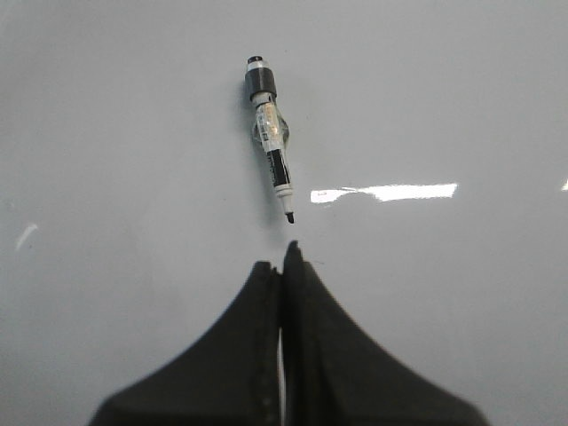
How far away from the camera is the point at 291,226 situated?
0.36 m

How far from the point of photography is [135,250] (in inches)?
14.00

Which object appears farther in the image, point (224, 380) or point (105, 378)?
point (105, 378)

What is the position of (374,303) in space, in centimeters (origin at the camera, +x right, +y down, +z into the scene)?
(7.1, 8.8, 34.7)

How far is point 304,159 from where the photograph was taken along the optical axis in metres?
0.36

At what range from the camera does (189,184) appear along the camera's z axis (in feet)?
1.19

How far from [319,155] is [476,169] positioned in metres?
0.13

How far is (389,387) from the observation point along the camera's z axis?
0.06m

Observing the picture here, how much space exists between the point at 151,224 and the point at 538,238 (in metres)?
0.31

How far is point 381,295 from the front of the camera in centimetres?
34.8

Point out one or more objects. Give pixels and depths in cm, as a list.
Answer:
- marker (269, 142): 34.0 cm

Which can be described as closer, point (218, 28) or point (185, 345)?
point (185, 345)

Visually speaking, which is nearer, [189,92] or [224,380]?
[224,380]

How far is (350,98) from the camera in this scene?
372 millimetres

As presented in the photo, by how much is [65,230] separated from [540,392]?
1.311 feet

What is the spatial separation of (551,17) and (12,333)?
51.5cm

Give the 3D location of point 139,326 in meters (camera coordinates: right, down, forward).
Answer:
(-0.115, 0.105, 0.346)

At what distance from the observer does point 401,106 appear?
0.37 m
